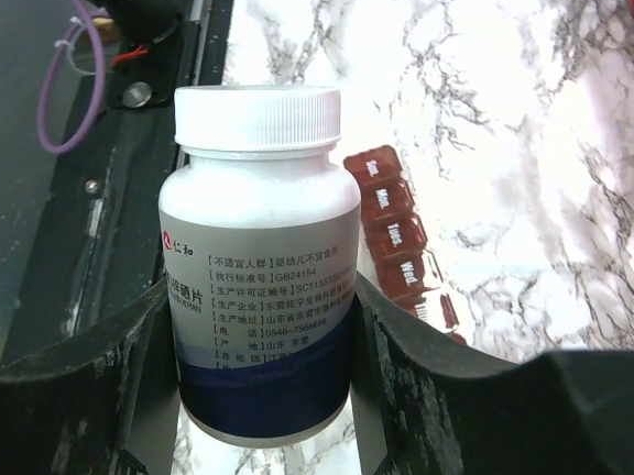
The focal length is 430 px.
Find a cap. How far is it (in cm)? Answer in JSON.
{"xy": [219, 117], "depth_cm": 8.7}
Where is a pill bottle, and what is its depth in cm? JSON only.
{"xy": [261, 214], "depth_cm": 8.8}
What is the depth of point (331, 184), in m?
0.096
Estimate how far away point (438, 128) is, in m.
0.346
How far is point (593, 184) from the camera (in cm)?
30.3
